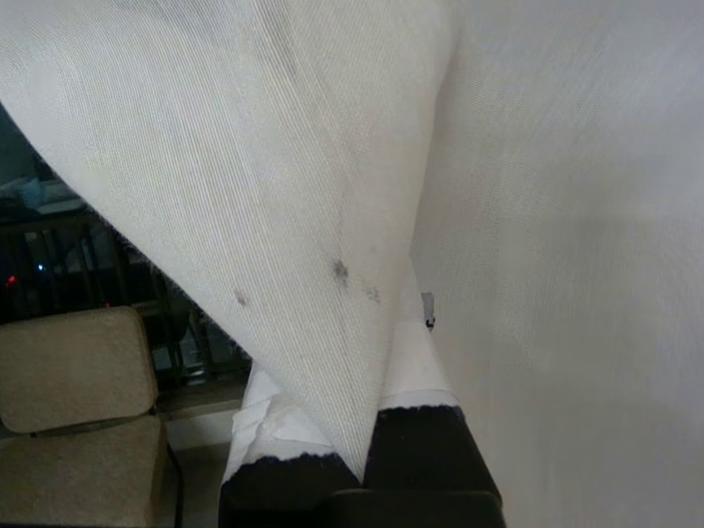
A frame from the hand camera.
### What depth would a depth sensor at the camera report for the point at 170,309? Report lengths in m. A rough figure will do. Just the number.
2.1

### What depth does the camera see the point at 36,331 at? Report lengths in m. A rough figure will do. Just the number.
1.7

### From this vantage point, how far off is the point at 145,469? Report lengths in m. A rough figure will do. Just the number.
1.6

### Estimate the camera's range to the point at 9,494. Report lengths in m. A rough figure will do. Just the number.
1.5

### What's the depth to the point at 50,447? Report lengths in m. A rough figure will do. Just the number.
1.7

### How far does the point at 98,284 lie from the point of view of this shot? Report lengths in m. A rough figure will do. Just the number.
2.0

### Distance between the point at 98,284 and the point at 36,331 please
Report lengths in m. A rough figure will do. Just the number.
0.3

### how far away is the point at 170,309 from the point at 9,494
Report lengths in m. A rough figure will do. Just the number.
0.8

